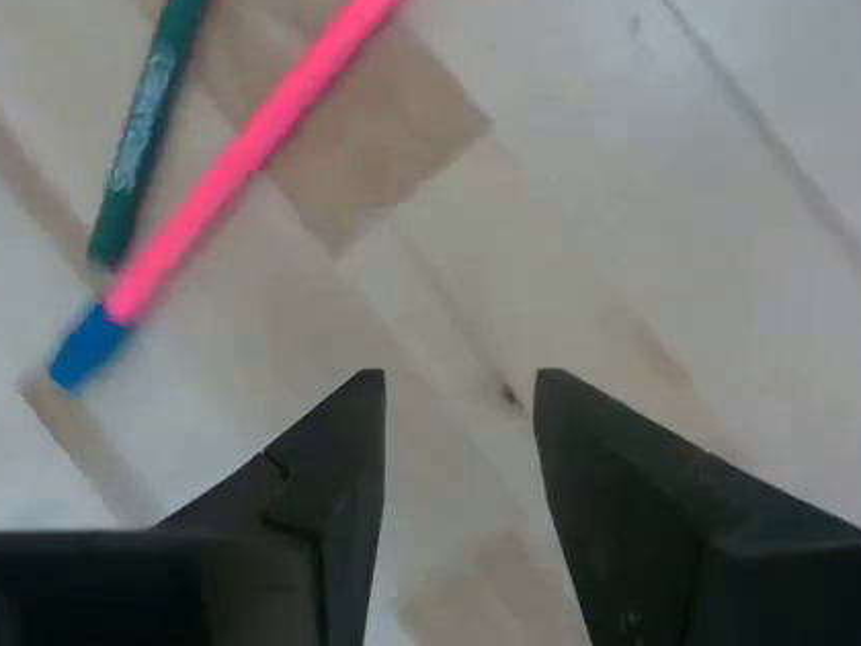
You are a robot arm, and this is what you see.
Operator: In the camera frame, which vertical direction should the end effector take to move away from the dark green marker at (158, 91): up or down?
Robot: down
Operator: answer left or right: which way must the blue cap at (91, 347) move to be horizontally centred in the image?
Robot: right
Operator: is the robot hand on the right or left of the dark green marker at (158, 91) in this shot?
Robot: right
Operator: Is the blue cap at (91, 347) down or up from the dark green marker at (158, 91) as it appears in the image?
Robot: down
